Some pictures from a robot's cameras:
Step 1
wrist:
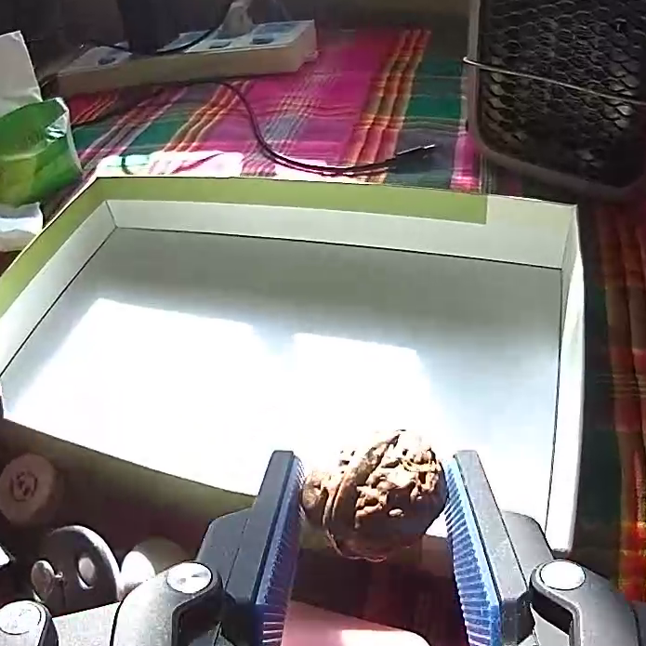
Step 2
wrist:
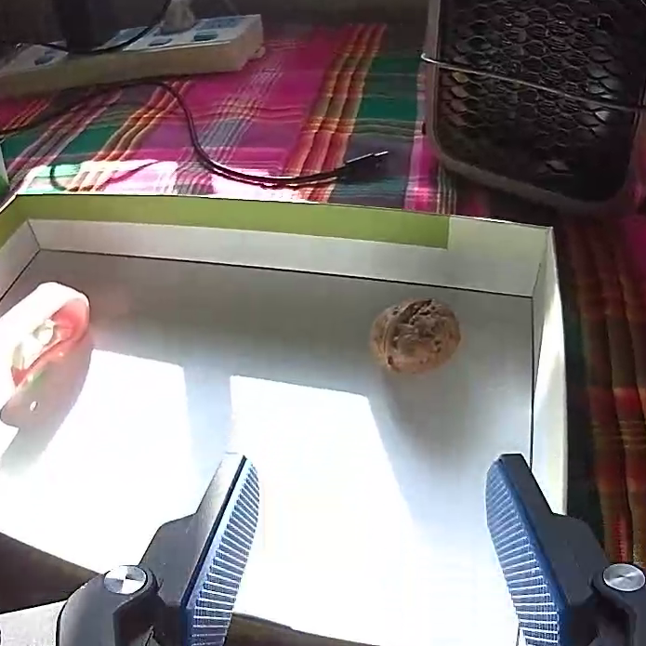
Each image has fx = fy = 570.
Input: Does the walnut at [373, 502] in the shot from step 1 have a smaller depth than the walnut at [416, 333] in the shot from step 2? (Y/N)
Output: Y
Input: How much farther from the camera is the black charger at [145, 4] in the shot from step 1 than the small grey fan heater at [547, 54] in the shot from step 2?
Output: 224 millimetres
